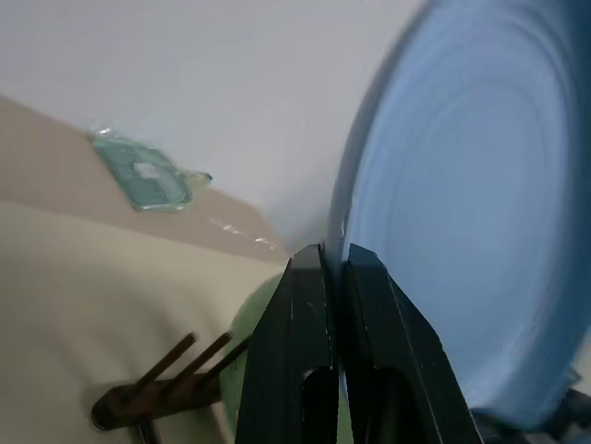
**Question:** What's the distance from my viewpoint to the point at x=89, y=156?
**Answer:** 50.0 centimetres.

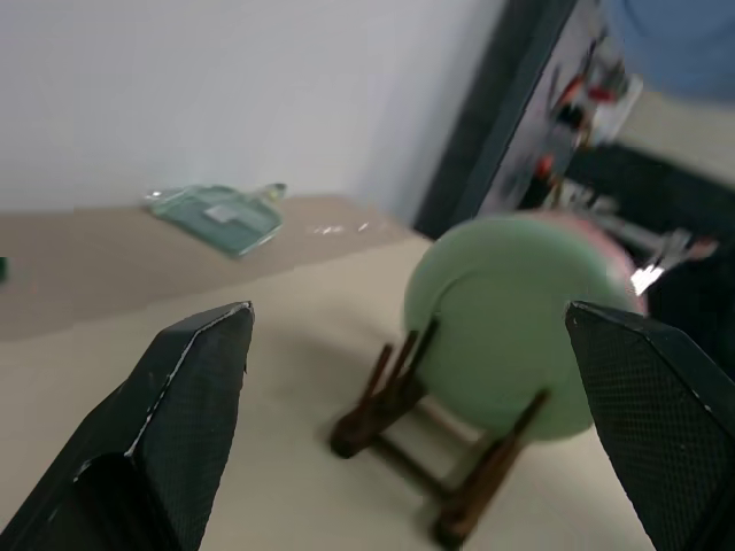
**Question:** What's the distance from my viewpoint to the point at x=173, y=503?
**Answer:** 6.4 centimetres.

